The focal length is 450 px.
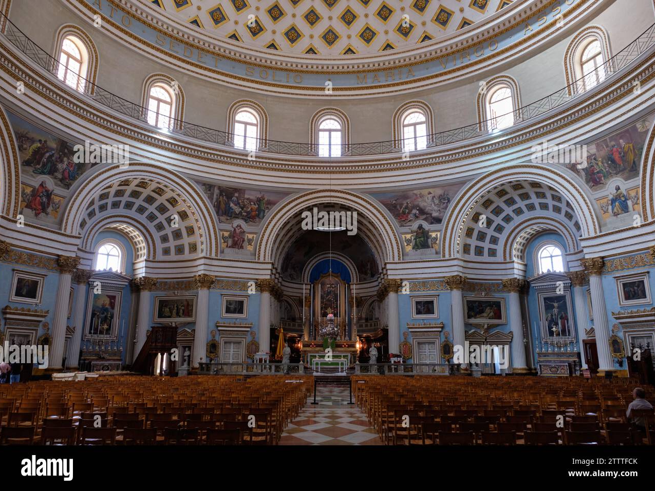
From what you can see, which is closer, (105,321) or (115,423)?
(115,423)

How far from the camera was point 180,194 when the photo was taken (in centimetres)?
2639

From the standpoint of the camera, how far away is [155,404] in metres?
8.33

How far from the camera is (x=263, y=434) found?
725 centimetres

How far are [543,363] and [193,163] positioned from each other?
2380cm

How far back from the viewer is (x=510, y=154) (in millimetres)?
25256

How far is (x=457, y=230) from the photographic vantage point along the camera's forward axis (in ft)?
88.5

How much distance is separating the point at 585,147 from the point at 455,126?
8191mm

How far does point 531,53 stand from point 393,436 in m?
24.9

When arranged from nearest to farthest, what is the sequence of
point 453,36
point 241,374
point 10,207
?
point 10,207
point 241,374
point 453,36

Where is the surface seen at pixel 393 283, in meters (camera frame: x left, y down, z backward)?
(-4.06, 2.31, -27.76)

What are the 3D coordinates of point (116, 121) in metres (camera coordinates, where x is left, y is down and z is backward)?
(10.93, -6.42, -23.56)

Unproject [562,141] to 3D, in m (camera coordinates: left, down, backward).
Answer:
(-11.85, -5.25, -22.87)

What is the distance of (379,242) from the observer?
29.8 m

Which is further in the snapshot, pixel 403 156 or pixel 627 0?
pixel 403 156

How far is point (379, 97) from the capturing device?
30065 mm

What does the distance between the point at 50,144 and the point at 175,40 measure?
10999mm

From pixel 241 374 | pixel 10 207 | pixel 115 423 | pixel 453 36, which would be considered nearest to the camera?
pixel 115 423

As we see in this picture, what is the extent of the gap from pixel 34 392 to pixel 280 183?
65.6 ft

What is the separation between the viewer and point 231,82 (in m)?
28.9

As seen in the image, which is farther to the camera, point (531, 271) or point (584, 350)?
point (531, 271)

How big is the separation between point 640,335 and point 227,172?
22667 millimetres

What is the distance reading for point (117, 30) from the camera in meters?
24.7
